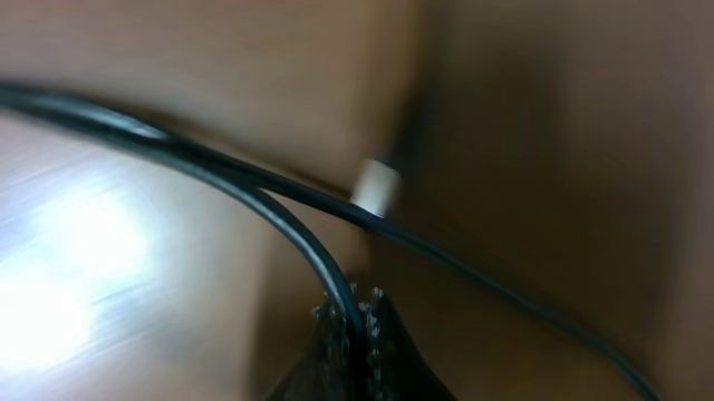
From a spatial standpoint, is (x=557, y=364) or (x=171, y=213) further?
(x=557, y=364)

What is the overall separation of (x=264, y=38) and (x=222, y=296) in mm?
72

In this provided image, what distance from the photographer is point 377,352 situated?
0.214 feet

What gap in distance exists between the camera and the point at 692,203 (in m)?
0.134

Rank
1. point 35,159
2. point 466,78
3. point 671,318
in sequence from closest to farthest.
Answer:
point 35,159
point 466,78
point 671,318

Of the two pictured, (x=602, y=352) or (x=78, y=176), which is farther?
(x=602, y=352)

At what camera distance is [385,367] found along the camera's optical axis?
61 millimetres

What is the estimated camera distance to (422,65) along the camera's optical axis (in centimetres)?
10.8

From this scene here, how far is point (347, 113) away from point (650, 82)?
110 mm

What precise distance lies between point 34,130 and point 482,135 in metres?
0.122

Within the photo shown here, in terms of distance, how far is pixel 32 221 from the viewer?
89 millimetres

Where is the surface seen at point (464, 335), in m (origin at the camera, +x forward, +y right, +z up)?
(0.116, 0.036, -0.044)

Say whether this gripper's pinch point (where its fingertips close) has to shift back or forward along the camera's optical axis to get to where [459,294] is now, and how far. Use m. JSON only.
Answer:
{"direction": "forward", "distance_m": 0.020}

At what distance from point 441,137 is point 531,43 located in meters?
0.044

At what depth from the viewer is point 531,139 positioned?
0.117 m

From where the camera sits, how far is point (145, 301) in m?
0.095

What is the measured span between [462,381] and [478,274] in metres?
0.035

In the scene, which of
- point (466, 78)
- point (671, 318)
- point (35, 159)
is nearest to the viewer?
point (35, 159)

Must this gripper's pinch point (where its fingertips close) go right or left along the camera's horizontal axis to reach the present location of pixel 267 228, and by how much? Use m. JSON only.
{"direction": "left", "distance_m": 0.024}

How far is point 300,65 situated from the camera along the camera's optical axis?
101 mm

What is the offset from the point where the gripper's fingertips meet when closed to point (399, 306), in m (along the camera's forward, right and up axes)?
(0.016, 0.014, 0.002)

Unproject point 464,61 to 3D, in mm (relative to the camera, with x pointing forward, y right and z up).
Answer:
(111, 34, 42)

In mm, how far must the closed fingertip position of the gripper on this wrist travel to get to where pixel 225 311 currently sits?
36

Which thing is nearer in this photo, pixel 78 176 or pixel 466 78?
pixel 78 176

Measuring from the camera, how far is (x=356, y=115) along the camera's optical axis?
10.5 cm

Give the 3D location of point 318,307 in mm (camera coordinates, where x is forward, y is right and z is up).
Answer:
(105, -10, -32)
